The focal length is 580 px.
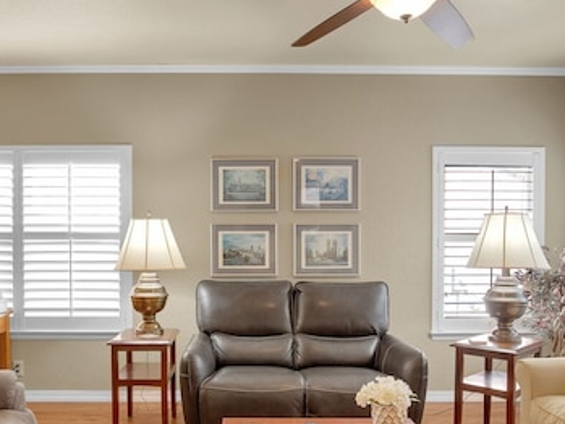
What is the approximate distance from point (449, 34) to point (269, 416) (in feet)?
7.38

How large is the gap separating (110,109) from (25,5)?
1.27 meters

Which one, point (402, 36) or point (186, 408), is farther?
point (402, 36)

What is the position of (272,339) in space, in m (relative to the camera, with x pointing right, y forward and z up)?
(-0.07, 4.04, -0.90)

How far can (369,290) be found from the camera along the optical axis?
422 cm

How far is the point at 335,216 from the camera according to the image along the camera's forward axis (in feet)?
15.5

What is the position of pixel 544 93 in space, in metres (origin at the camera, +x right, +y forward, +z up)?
(2.08, 4.95, 0.93)

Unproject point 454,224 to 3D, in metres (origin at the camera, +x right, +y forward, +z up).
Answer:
(1.37, 4.82, -0.11)

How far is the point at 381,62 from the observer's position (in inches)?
185

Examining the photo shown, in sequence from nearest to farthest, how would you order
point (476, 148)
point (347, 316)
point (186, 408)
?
point (186, 408) < point (347, 316) < point (476, 148)

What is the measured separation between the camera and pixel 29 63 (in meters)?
4.51

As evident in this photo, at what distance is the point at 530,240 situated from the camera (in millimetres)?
3746

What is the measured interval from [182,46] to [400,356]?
260cm

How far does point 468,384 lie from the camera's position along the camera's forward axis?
12.0 ft

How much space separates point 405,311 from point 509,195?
4.09ft

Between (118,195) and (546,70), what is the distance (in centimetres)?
354

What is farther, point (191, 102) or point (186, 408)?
point (191, 102)

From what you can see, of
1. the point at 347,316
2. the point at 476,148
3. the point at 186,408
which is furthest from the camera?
the point at 476,148

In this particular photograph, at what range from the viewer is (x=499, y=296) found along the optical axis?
12.4ft

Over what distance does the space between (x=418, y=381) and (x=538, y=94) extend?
2.69m

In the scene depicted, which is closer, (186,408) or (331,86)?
(186,408)

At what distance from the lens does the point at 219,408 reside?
336 centimetres

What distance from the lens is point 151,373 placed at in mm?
3800
